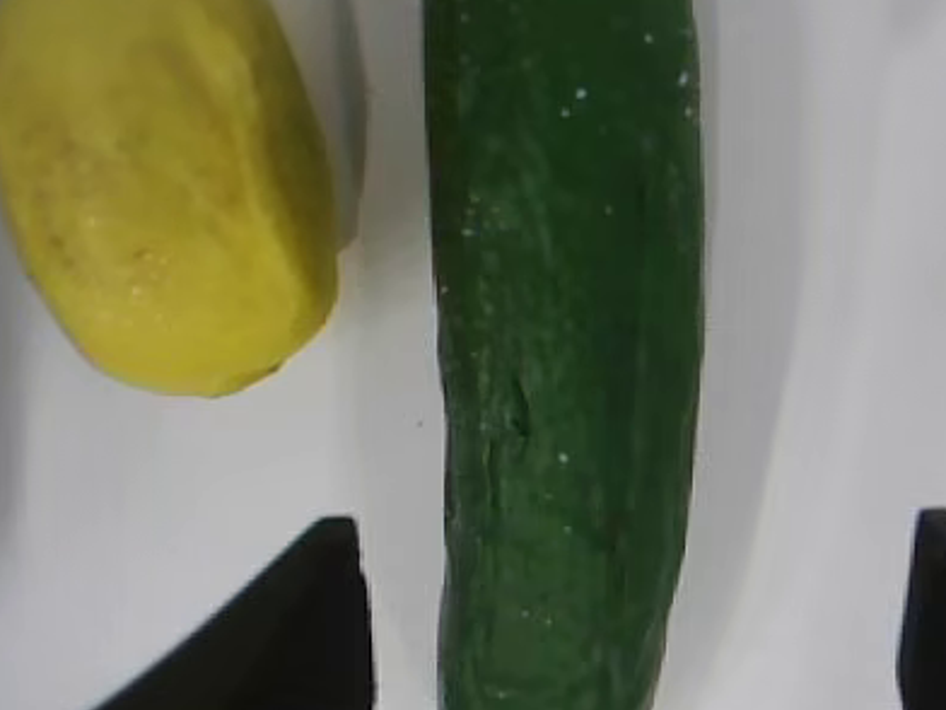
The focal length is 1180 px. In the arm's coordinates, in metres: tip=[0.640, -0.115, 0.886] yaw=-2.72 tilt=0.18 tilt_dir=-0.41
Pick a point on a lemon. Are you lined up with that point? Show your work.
Lemon: at (148, 126)
Spot straight below the gripper: (666, 422)
Gap right in the picture ≈ -0.074 m
Gap up in the picture ≈ 0.041 m
Picture right, in the arm's axes = (cos(yaw), sin(yaw)) = (cos(-2.72), sin(-2.72)) = (-0.912, -0.409)
Picture up, in the arm's axes = (-sin(yaw), cos(yaw)) = (0.409, -0.912)
Move = gap right · picture right + gap up · picture up = -0.074 · (-0.912, -0.409) + 0.041 · (0.409, -0.912) = (0.084, -0.007) m
Goal = tip + move = (0.640, -0.115) + (0.084, -0.007) = (0.724, -0.122) m
Length of the move = √(0.084² + (-0.007)²) = 0.084 m
Lined up (within 0.02 m)? 0.084 ≥ 0.02, so no
